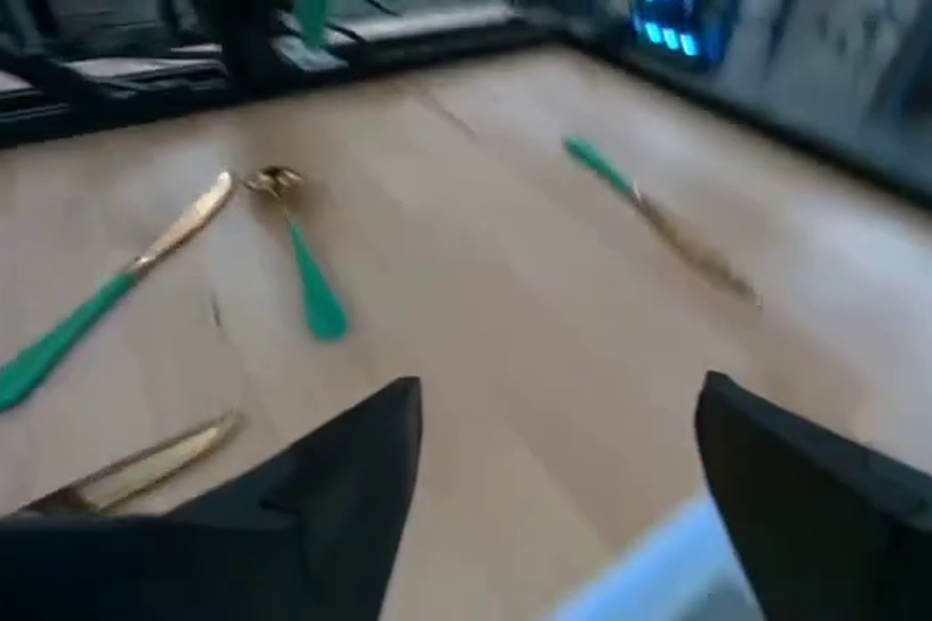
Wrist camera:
### Which is more near to the fingers, the knife seen at (18, 378) or the blade seen at (209, 204)?
knife

### fingers to the spoon seen at (278, 180) how far
(in inches) Just the number.
15.4

### How far forward until the jaws are level with the green-handled utensil seen at (699, 256)? (in inches) Just the number.
10.9

### Check: the green-handled utensil seen at (699, 256) lies to the left of the end effector? Reply YES or NO.
NO

